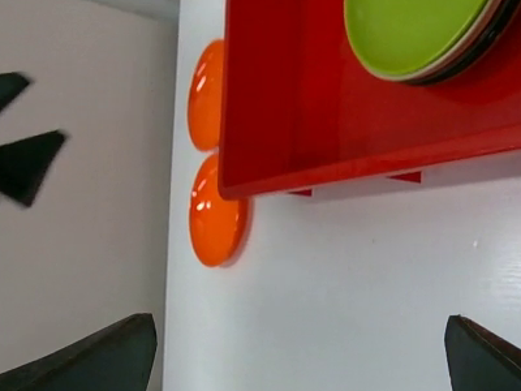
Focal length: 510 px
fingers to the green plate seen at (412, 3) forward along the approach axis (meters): 0.295
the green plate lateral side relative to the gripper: right
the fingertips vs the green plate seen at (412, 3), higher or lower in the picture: lower
